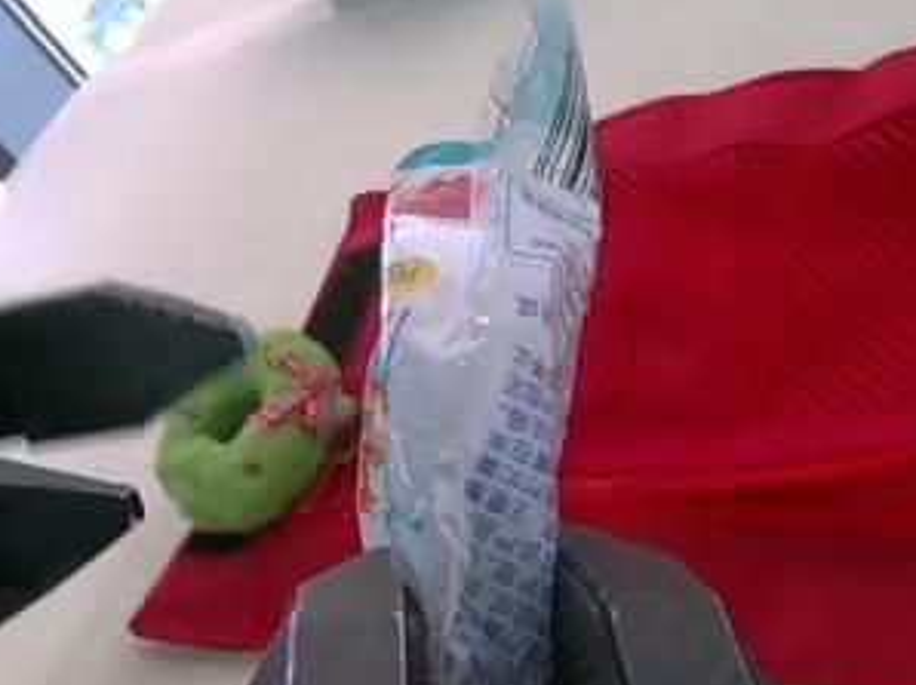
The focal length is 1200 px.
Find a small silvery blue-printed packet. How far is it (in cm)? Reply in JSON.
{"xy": [496, 213], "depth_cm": 9.4}
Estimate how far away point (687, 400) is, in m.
0.27
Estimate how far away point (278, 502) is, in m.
0.34
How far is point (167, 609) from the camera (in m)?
0.35
